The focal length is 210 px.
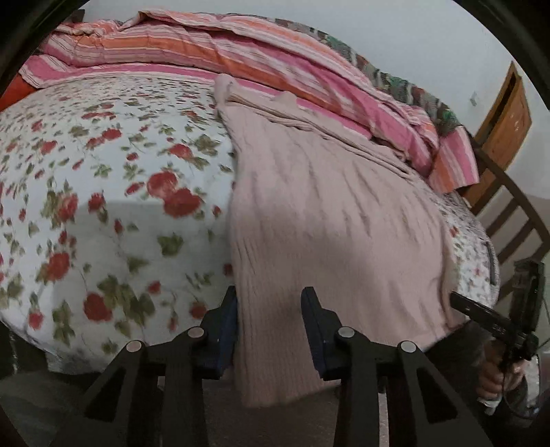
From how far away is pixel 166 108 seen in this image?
0.599ft

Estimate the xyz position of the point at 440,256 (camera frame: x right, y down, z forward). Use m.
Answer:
(0.227, 0.024, 0.216)

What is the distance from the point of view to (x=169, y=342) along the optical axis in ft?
0.226

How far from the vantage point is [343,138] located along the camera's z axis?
0.293 m

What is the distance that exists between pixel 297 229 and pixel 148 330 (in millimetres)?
108

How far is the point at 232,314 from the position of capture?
3.74 inches

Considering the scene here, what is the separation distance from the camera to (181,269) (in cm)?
11.0

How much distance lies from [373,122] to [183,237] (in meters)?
0.632

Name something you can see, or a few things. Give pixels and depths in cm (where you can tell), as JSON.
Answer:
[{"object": "pale pink ribbed knit garment", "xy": [327, 224], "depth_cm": 15.0}, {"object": "white red-rose floral bedspread", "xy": [103, 189], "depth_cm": 9.9}, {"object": "pink-and-orange striped quilt", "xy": [241, 52]}]

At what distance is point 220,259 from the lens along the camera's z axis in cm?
12.0

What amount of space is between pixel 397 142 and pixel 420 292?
591 mm

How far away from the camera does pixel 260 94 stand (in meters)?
0.391

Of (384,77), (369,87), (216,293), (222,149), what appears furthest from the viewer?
(384,77)

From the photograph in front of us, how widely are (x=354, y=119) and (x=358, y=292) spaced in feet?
1.892

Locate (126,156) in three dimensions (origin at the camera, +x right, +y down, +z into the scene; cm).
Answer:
(-10.3, -5.9, 11.7)

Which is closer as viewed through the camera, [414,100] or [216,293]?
[216,293]

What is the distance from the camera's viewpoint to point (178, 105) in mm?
199

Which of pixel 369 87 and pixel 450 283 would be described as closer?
pixel 450 283
